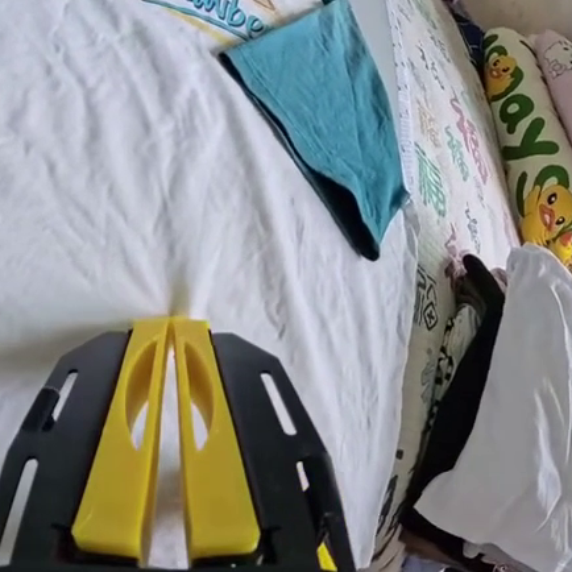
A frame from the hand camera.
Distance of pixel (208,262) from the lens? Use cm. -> 20.6 cm
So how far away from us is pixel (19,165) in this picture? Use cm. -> 13.6 cm
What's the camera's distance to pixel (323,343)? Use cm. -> 27.3 cm
